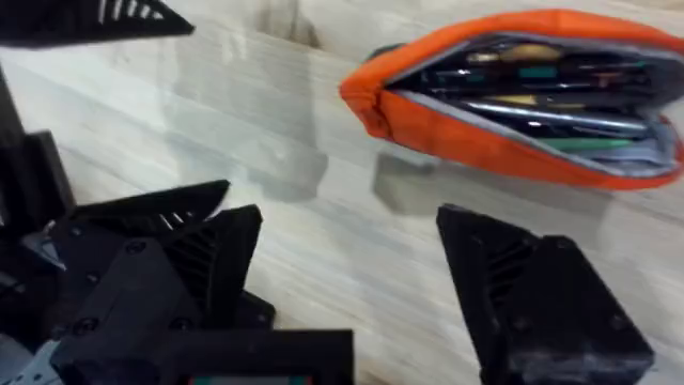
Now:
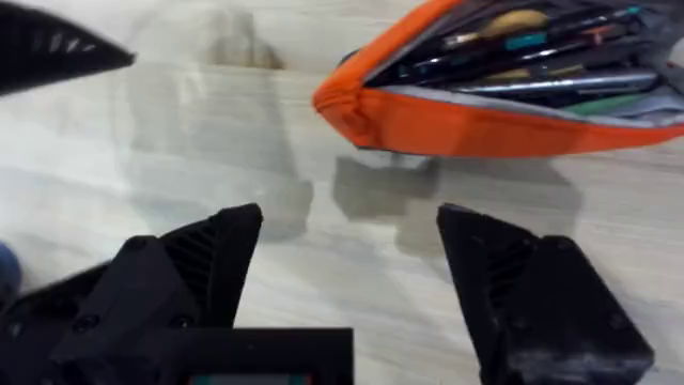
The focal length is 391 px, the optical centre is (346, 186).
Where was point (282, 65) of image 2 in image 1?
[320, 45]
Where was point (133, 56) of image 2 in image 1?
[193, 27]
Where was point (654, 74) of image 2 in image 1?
[645, 126]
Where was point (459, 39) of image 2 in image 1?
[480, 57]
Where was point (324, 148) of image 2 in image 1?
[346, 127]
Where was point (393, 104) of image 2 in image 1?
[406, 108]
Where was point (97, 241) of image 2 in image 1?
[133, 167]
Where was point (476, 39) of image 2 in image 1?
[495, 60]
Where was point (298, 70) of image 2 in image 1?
[334, 52]
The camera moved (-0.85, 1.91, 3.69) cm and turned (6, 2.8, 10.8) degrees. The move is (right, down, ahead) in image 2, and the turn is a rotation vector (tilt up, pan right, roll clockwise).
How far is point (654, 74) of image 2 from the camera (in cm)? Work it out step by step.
Same point in image 1: (645, 126)
Lens distortion: small
Without the rotation = (645, 126) rotated by (-6, -2.8, -10.8) degrees = (599, 118)
Shift in x = 599 - 654 = -55 px
Pixels from centre = 599 - 346 = 253 px
Depth = (focal length × move right - pixels from centre × move ahead) / shift = (391 × (-0.85) - 253 × 3.69) / (-55) = (-332.35 - 933.57) / (-55) = -1265.92 / (-55) = 23.0 cm
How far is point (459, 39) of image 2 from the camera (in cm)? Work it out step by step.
Same point in image 1: (480, 57)
Lens distortion: small
Without the rotation = (480, 57) rotated by (-6, -2.8, -10.8) degrees = (434, 82)
Shift in y = 82 - 39 = 43 px
Pixels from centre = 82 - 186 = -104 px
Depth = (focal length × move down - pixels from centre × move ahead) / shift = (391 × 1.91 - (-104) × 3.69) / 43 = (746.81 - (-383.76)) / 43 = 1130.57 / 43 = 26.3 cm
